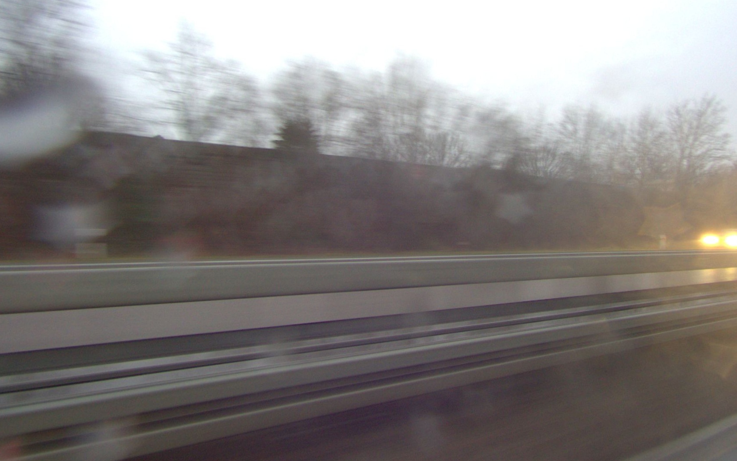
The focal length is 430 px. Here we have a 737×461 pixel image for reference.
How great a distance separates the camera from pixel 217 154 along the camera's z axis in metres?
23.3

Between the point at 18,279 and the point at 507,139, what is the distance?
88.6 feet

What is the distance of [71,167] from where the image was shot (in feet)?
67.3

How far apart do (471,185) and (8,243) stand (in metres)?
27.7

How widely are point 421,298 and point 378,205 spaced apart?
2356cm

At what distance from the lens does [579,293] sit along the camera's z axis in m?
4.17

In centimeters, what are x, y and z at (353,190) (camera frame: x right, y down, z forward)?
(-78, -201, 2222)

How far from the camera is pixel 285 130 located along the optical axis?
779 inches

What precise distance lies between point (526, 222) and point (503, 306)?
2666 cm

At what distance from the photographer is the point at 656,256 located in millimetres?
4424

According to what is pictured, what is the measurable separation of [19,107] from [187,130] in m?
7.84

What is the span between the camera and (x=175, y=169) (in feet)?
66.4

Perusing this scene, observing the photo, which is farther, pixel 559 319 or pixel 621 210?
pixel 621 210

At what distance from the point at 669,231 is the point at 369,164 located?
3264 cm

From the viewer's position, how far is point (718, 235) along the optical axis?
1251 inches

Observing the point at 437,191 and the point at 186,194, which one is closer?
the point at 186,194

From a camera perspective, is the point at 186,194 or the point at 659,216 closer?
the point at 186,194

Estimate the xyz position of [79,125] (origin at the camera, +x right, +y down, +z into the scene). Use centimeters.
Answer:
(-1098, -383, 1664)

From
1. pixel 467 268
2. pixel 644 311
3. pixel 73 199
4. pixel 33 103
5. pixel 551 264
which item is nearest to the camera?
pixel 467 268

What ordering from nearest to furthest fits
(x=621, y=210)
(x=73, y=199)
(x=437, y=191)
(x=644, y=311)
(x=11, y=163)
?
(x=644, y=311) → (x=11, y=163) → (x=73, y=199) → (x=437, y=191) → (x=621, y=210)

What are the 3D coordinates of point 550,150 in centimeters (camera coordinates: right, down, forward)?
(1464, -619, 3394)

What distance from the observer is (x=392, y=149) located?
22682mm

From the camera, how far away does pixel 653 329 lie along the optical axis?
4040 mm
